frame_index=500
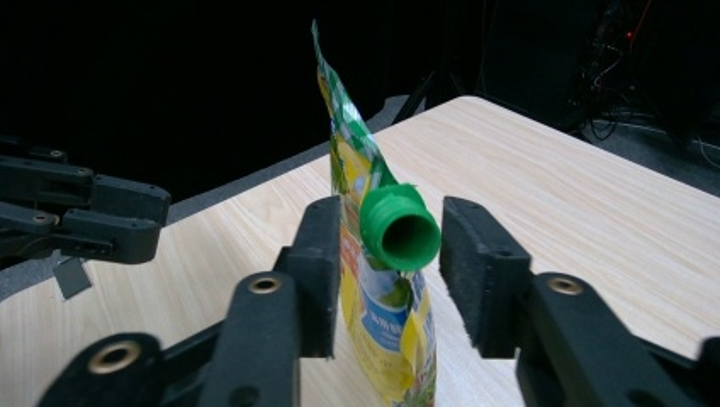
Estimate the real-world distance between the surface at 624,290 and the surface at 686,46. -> 153.9 centimeters
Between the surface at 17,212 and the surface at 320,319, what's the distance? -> 16.5 centimeters
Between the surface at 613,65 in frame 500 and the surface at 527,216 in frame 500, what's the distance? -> 161.1 centimeters
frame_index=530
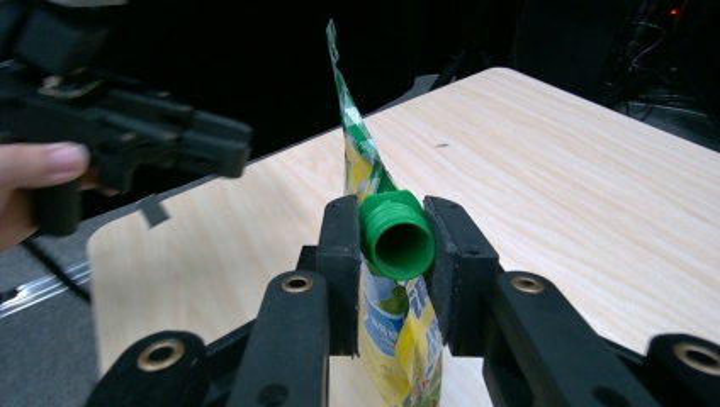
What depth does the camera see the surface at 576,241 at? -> 32.0 centimeters
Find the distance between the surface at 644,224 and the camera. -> 32.9 centimeters
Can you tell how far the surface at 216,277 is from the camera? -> 32.2 centimeters
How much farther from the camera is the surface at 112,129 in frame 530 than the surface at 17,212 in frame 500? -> 4.2 centimeters
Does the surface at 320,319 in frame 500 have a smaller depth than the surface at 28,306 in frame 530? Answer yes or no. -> yes
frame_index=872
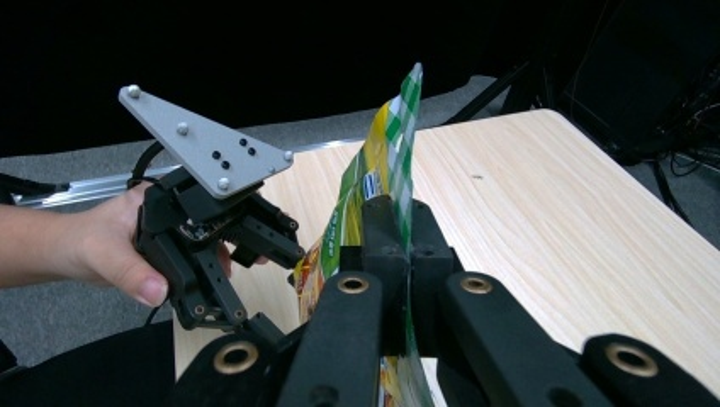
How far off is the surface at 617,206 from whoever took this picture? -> 47.1 centimeters
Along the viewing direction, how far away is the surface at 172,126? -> 18.2 centimeters
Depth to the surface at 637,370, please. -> 5.3 centimeters
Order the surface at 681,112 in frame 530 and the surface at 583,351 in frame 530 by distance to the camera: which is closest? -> the surface at 583,351 in frame 530
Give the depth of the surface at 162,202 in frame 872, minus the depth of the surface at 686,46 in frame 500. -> -110.4 centimeters
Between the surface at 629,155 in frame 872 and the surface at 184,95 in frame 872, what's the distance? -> 162.0 centimeters
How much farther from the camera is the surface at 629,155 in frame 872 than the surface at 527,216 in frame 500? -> 103.8 centimeters
